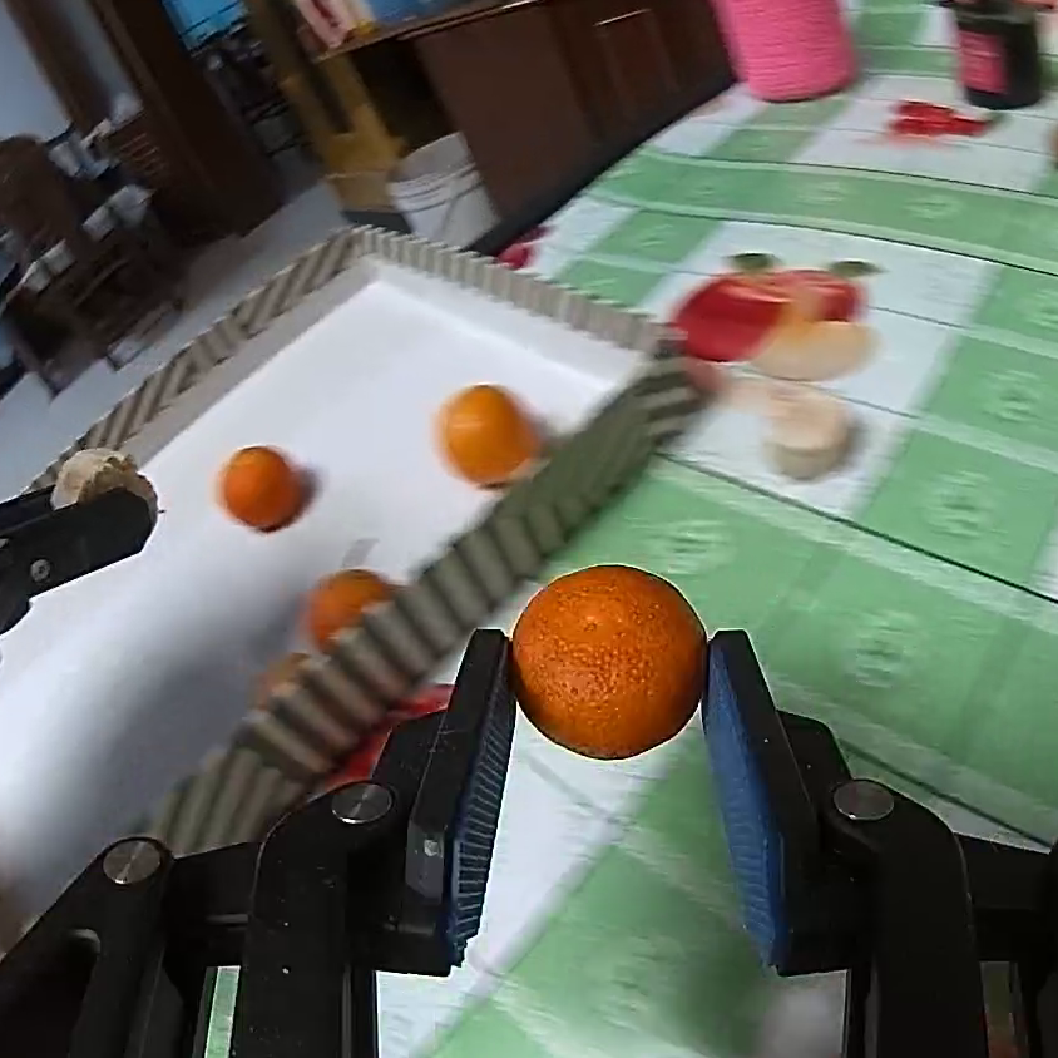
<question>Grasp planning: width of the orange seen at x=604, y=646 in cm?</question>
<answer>2.9 cm</answer>
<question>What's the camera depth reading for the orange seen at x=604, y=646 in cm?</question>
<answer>10.9 cm</answer>
